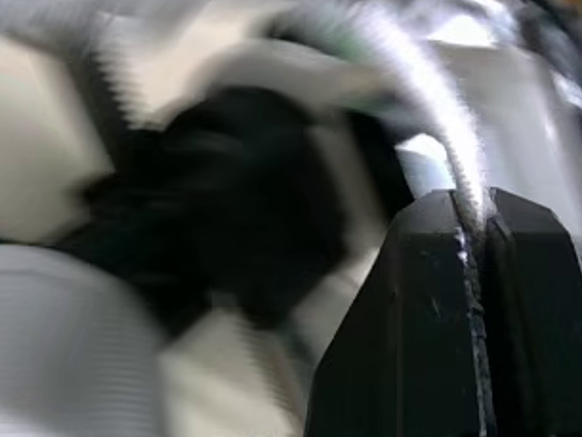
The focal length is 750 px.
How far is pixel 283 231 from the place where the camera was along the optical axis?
6.23 inches

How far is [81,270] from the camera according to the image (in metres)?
0.143

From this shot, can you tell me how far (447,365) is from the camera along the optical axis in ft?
0.200

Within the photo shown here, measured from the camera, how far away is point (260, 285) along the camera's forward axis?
15.8 centimetres

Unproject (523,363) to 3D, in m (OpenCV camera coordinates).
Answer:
(0.019, 0.012, 0.062)

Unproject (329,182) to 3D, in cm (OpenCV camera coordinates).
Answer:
(0.8, -0.8, 16.0)

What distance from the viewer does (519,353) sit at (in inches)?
2.46

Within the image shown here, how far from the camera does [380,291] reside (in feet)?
0.232

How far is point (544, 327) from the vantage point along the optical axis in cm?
6.4

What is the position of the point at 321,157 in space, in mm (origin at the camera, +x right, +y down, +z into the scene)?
(7, -13, 158)

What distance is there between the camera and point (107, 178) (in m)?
0.182

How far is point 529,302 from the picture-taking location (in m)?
0.066

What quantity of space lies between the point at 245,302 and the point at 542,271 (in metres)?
0.098

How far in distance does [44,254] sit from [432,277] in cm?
8.9
